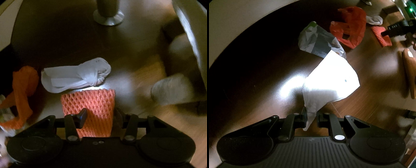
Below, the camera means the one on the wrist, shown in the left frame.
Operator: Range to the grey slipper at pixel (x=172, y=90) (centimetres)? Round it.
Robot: About 12 centimeters.
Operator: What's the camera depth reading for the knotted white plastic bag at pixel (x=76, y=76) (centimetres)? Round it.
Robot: About 15 centimeters.
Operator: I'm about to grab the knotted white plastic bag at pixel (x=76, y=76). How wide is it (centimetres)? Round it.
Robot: About 4 centimeters.
